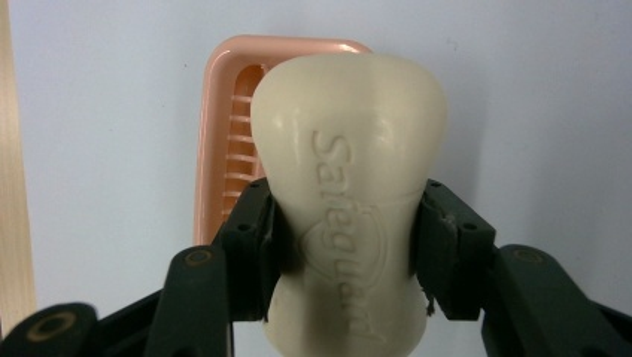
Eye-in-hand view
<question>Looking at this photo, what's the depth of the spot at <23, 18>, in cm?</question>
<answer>22.7cm.</answer>
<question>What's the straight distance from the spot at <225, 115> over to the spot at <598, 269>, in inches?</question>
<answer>7.0in.</answer>
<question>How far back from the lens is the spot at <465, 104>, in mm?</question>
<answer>142mm.</answer>
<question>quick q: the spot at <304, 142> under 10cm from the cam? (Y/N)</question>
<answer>Y.</answer>
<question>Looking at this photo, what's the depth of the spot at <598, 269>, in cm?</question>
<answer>13.3cm.</answer>
